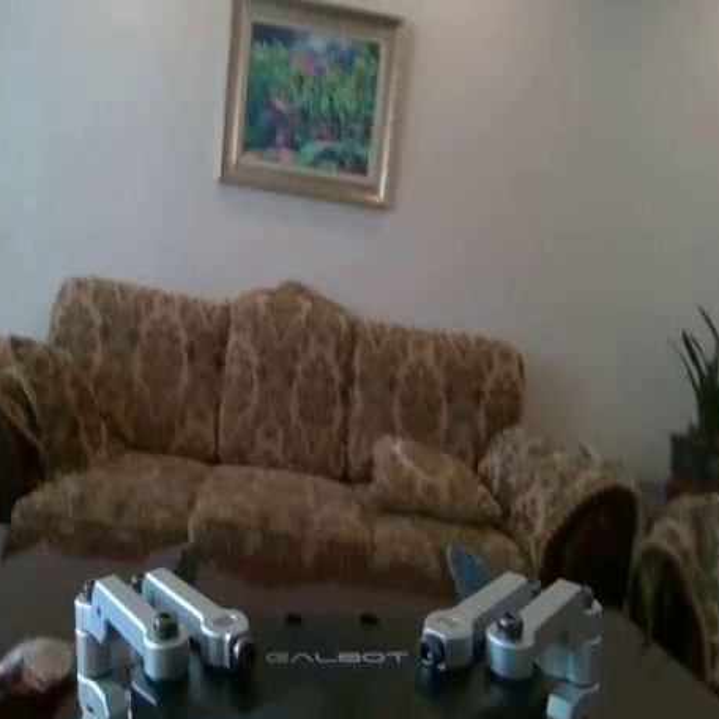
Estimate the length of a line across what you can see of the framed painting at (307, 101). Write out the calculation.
Actual size: about 79.3 cm
Edge pixels: (228, 95), (399, 108)
Size in pixels = sqrt((399 - 228)^2 + (108 - 95)^2) = 171 px
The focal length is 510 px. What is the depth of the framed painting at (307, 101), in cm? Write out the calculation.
Distance = focal length * actual size / size in pixels = 510 * 79.3 / 171 = 236.5 cm
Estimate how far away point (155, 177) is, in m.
2.38
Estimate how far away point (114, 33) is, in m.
2.32
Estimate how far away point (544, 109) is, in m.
2.40
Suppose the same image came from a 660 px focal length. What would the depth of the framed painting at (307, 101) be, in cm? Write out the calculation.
Distance = focal length * actual size / size in pixels = 660 * 79.3 / 171 = 306.1 cm
